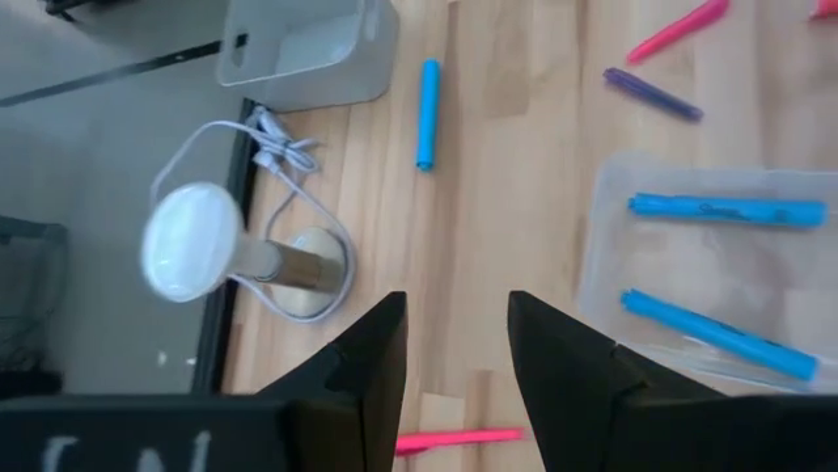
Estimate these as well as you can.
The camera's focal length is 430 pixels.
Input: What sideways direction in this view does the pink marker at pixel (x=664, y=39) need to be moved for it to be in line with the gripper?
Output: Left
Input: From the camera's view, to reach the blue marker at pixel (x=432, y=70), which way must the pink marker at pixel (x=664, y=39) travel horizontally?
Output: Left
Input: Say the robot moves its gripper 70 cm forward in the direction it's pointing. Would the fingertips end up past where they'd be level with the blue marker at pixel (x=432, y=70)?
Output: Yes
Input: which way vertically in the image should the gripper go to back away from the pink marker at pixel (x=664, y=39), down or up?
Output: Down
